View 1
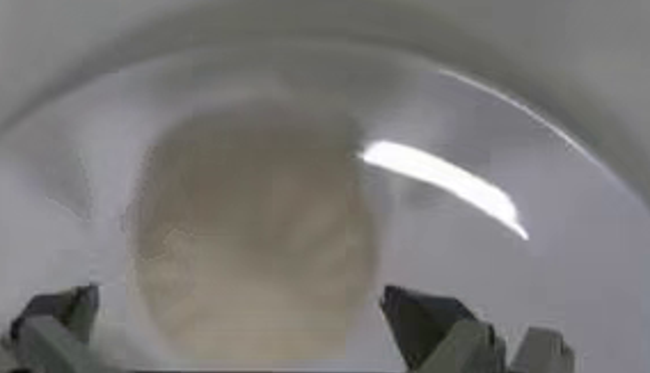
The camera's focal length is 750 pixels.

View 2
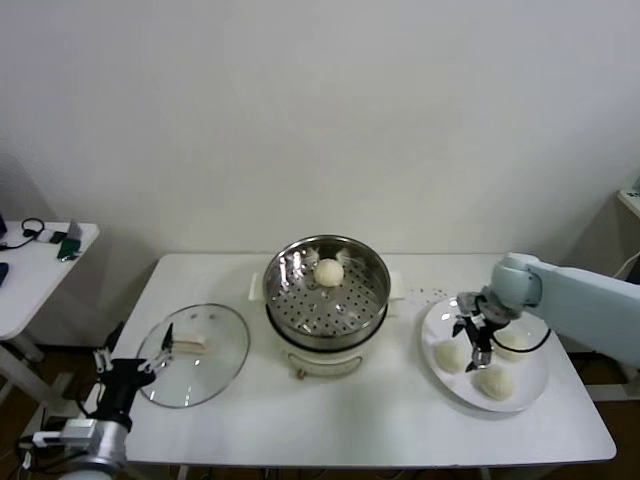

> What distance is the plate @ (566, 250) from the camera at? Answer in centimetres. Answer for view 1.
about 28.2 centimetres
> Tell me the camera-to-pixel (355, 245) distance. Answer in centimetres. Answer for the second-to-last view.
about 27.4 centimetres
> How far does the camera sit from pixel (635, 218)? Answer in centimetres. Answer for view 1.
about 27.9 centimetres
